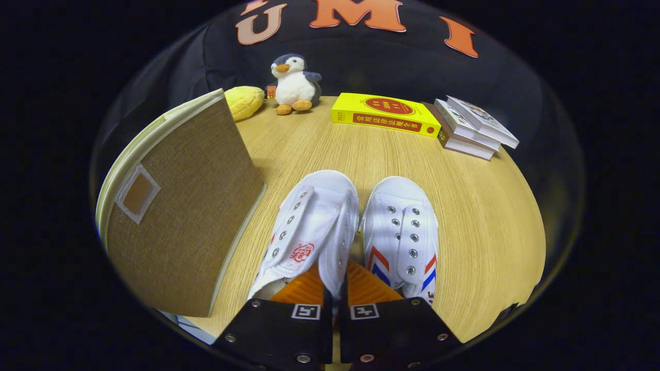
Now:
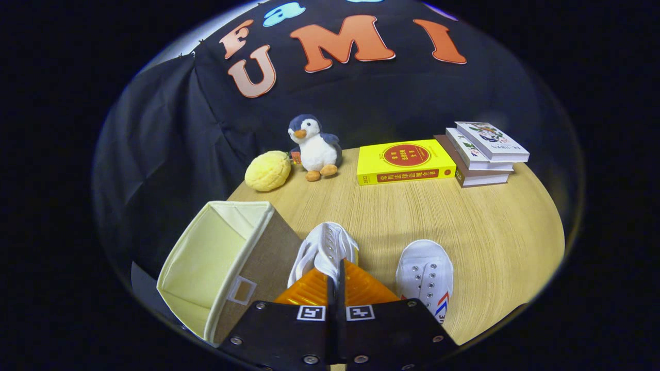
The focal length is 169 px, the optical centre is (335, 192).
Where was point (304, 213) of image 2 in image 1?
[264, 140]
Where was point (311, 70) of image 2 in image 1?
[315, 25]
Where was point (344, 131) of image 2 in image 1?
[328, 82]
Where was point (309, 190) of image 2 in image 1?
[276, 122]
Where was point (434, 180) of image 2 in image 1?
[414, 133]
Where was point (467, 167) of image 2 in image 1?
[452, 130]
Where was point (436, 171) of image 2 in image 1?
[419, 125]
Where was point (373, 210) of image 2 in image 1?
[342, 145]
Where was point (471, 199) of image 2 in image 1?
[452, 160]
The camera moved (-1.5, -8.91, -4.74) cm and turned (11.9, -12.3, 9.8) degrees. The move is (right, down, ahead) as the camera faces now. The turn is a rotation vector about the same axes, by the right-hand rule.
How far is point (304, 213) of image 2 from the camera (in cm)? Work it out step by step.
Match in image 1: (264, 140)
Lens distortion: too large to triangulate
Depth: about 41.4 cm
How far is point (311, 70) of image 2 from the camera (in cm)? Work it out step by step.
Match in image 1: (315, 25)
Lens distortion: too large to triangulate
Depth: about 50.9 cm
